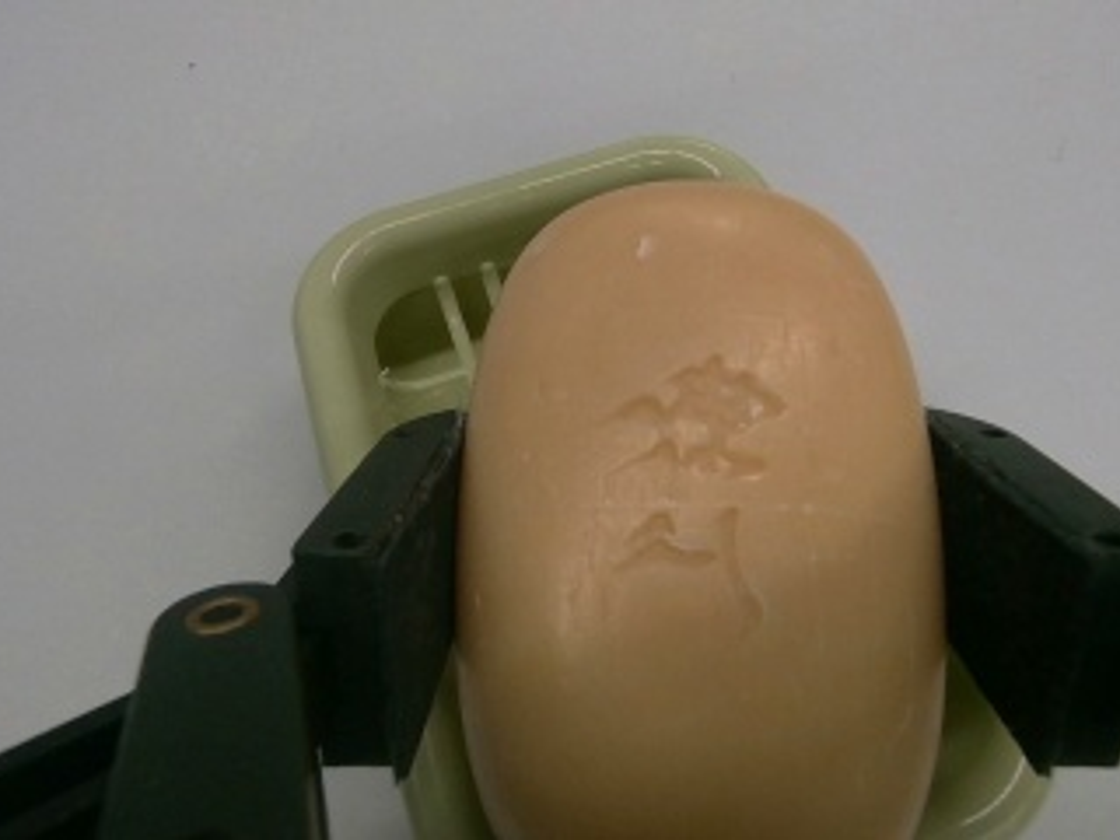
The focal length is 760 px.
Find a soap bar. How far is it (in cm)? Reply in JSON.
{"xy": [705, 586], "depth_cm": 7.3}
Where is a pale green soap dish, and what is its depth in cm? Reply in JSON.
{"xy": [400, 288], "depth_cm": 13.3}
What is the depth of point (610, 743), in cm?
7.1
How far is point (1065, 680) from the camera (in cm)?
6.9
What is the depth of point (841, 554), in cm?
7.5
